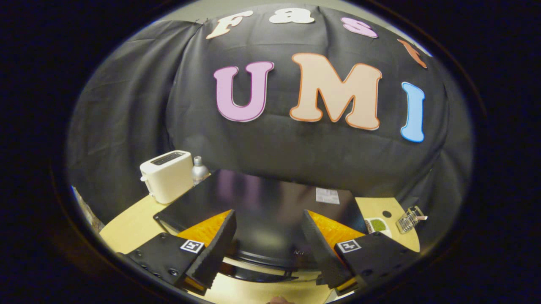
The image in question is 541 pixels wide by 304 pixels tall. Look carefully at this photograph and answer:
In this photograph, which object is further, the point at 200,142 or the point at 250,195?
the point at 200,142

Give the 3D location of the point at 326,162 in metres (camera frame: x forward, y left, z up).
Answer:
(0.526, -0.208, -0.024)

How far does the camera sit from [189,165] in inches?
18.17

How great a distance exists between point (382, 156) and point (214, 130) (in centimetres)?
75.1

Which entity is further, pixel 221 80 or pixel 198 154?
pixel 198 154

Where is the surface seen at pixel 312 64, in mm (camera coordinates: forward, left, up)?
(372, -138, 382)

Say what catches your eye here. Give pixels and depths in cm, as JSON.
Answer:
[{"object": "black toaster oven", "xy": [261, 211], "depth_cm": 19.7}]

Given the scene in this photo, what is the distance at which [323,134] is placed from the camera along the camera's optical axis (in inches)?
19.07

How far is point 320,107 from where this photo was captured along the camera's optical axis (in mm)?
443

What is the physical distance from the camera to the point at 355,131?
0.44m

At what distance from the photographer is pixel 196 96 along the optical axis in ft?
1.75

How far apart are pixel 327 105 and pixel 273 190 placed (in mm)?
384

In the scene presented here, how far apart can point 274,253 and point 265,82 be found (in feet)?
1.83

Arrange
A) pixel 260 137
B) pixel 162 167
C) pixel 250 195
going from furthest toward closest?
pixel 260 137 > pixel 162 167 > pixel 250 195

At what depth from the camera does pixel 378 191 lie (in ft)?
1.66

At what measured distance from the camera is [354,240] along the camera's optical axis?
2.55 inches

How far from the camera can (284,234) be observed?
0.15 m

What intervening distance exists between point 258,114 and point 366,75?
0.47 metres
